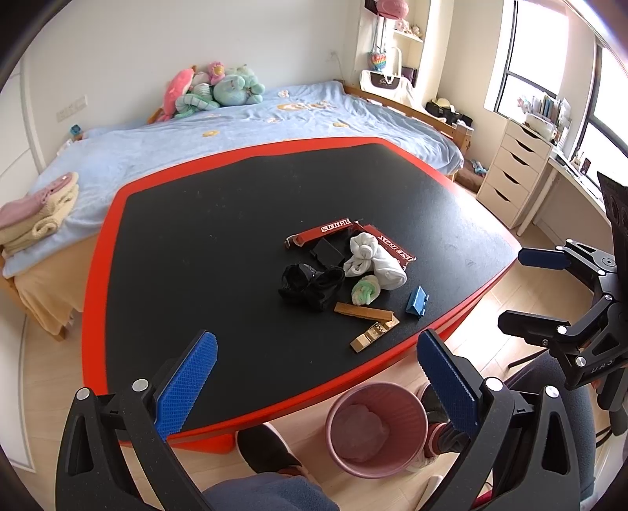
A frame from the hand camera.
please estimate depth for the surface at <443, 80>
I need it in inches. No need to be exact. around 61 in
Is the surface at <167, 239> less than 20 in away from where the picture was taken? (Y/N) Y
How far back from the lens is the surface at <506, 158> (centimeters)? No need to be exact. around 106 cm
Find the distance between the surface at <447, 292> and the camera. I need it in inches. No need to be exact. around 11 in
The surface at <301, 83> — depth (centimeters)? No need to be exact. around 133 cm
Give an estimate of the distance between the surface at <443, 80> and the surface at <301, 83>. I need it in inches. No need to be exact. around 55 in
